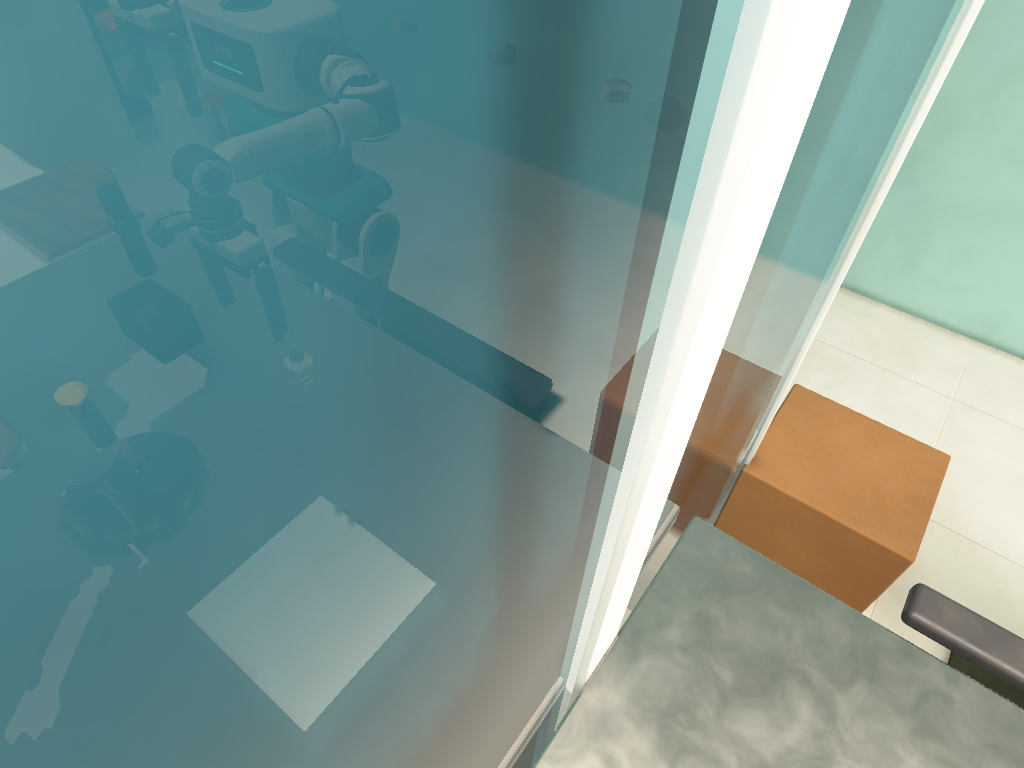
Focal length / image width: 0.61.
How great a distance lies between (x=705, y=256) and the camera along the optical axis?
312 millimetres

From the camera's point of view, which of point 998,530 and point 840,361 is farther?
point 840,361

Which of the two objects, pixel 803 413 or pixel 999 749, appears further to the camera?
pixel 803 413

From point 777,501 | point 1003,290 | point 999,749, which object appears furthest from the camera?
point 1003,290

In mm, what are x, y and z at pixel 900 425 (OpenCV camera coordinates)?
(1378, 147, 2285)

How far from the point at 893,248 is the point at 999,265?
355mm

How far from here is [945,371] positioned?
2.475 meters

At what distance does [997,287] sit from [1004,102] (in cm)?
68.5

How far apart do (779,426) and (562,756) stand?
1.240m

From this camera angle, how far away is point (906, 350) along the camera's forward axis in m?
2.550

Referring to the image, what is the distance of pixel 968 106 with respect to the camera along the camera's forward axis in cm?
217.1

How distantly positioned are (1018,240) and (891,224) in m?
0.410

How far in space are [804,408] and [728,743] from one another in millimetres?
1228

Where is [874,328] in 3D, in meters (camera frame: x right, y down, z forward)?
(1.482, -0.227, 2.634)

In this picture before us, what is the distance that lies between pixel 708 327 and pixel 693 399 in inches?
3.46

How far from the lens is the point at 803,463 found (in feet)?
5.379

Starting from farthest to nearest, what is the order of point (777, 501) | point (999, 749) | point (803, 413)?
point (803, 413), point (777, 501), point (999, 749)

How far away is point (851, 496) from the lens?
157.6cm

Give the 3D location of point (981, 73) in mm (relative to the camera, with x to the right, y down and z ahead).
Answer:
(1530, -1012, 2100)

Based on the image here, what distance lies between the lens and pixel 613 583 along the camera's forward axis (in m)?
0.564

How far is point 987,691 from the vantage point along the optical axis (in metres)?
0.772

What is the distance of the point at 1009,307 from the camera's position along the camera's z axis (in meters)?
2.454

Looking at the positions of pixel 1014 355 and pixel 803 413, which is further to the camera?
pixel 1014 355
